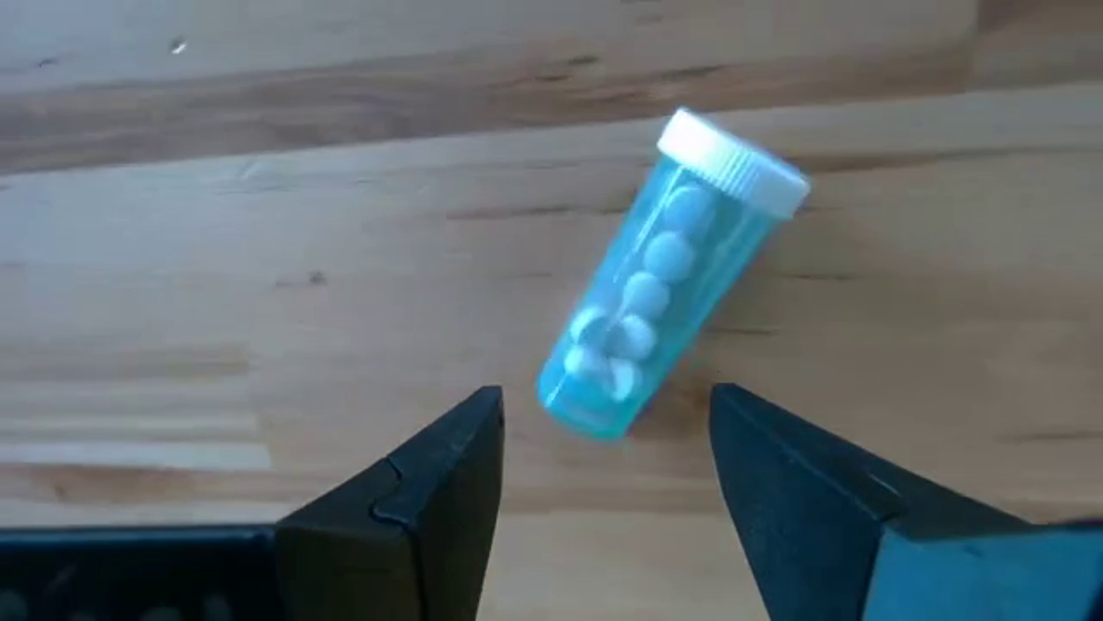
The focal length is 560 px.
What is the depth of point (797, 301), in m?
0.115
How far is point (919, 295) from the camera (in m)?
0.111
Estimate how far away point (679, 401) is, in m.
0.127
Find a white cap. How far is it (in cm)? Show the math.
Position in the image: (726, 161)
Endpoints: (664, 129), (800, 201)
Apparent span = sqrt((800 - 664)^2 + (201 - 129)^2) = 154 px
Real span ≈ 2.6 cm
Distance = focal length * real span / apparent span = 560 * 2.6 / 154 = 9.5 cm
